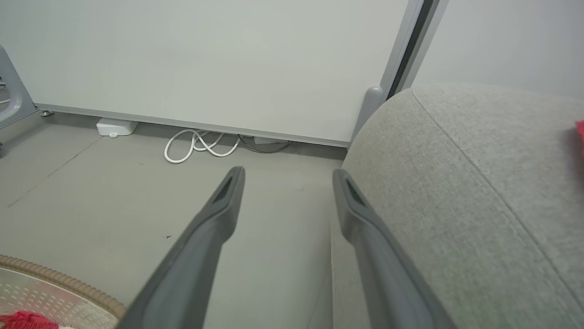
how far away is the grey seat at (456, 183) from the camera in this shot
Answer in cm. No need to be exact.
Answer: 14
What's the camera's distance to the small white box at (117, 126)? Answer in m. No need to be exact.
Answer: 0.64
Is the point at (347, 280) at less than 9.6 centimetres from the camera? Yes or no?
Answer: no
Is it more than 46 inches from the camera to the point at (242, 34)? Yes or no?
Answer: no
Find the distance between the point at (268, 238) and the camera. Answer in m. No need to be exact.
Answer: 0.45
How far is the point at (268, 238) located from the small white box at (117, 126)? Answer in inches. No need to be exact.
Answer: 22
